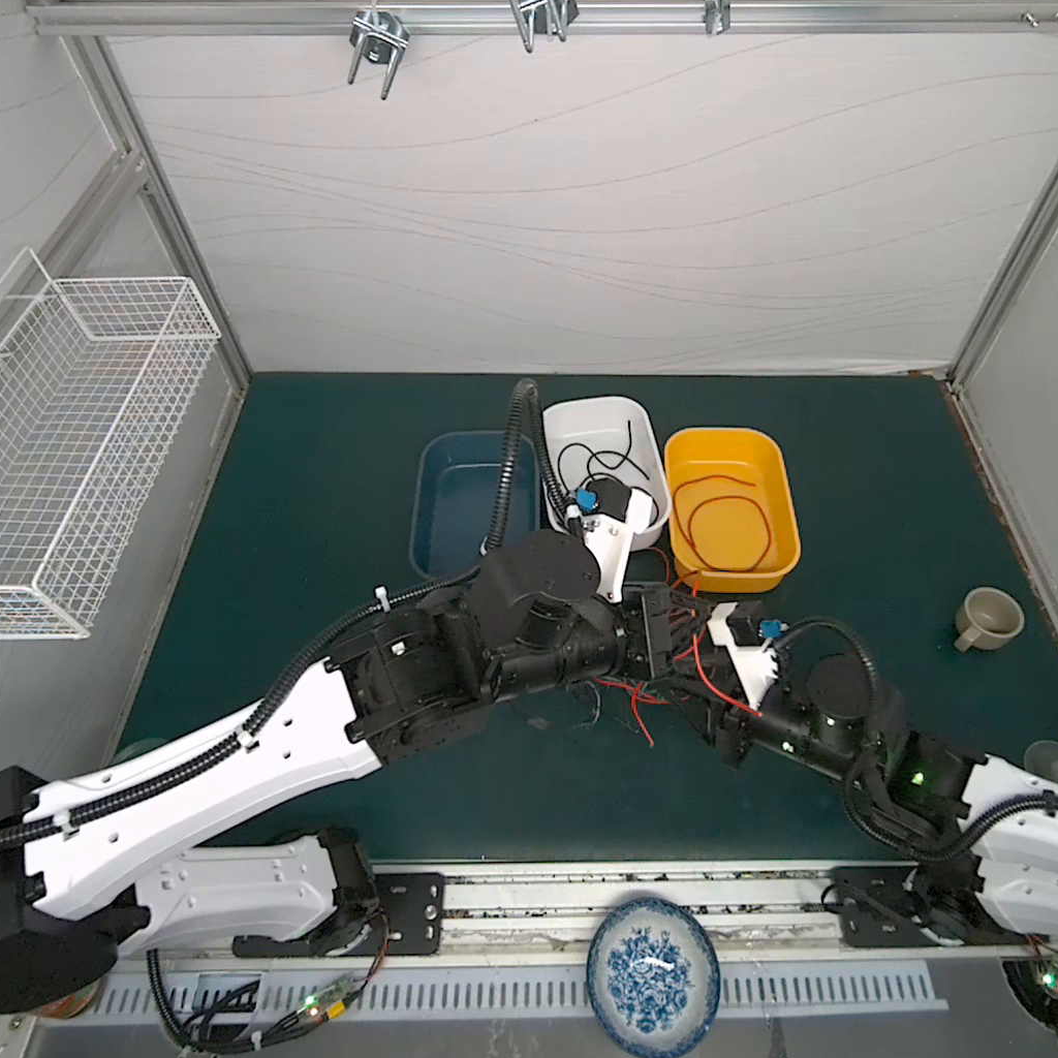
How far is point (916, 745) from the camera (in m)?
0.65
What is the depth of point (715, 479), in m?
1.10
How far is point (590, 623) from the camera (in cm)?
45.6
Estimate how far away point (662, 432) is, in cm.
107.0
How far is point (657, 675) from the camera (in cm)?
52.6
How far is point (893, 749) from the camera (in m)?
0.61
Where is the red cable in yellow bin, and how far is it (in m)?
(687, 525), 1.050 m
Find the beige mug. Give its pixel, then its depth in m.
(987, 618), 0.955 m
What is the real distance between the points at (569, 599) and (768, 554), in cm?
62.8
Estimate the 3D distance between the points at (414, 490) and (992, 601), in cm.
74.7
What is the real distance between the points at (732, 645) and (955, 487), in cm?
60.5
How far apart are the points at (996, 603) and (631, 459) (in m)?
0.51
